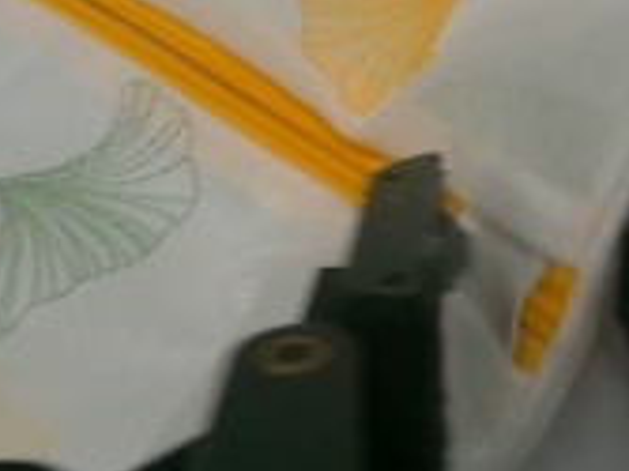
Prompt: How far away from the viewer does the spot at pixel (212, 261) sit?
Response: I'd estimate 14.7 cm.

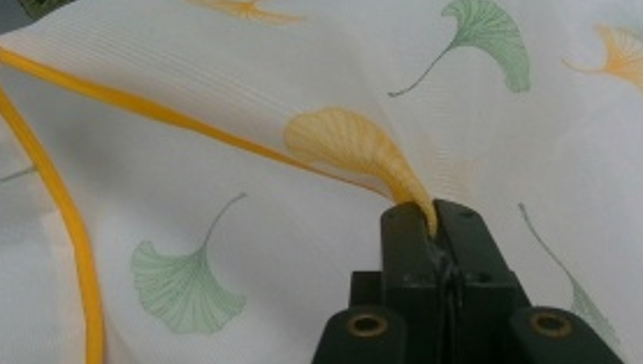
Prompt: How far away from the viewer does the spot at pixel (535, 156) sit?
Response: I'd estimate 21.6 cm.

